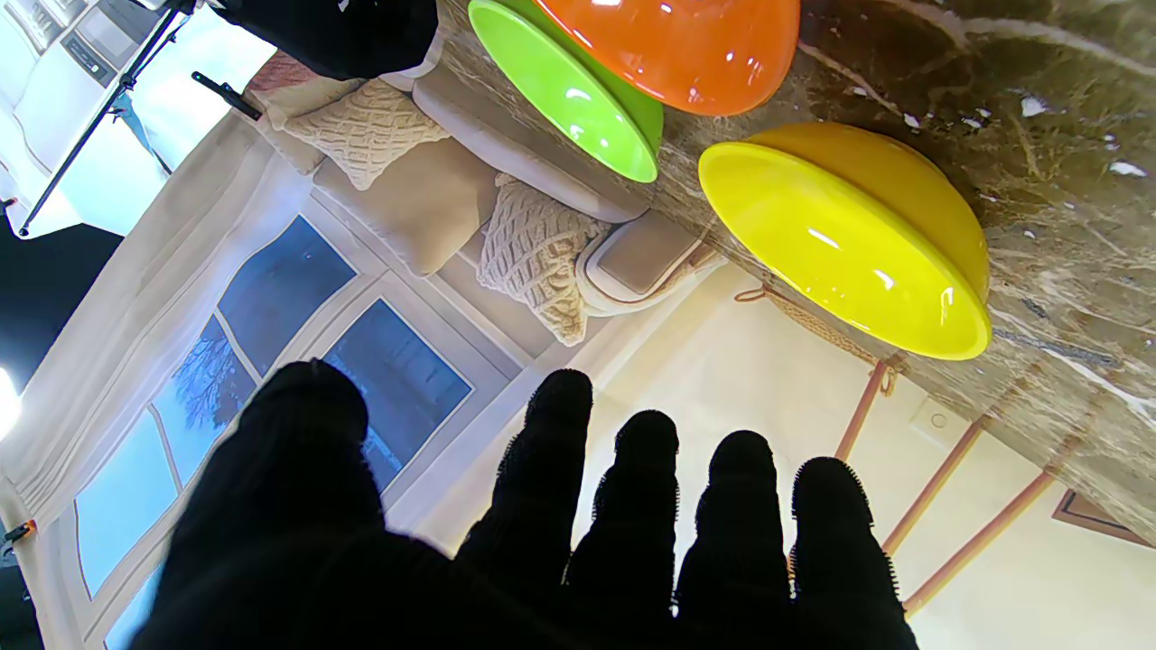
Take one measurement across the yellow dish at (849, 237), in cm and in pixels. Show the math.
Actual span ≈ 10.6 cm
Opposite edges: (738, 143), (984, 307)
Span in the image = √((984 - 738)² + (307 - 143)²) = 296 px
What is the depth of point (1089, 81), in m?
0.131
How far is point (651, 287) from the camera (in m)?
0.588
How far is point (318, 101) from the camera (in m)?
0.864
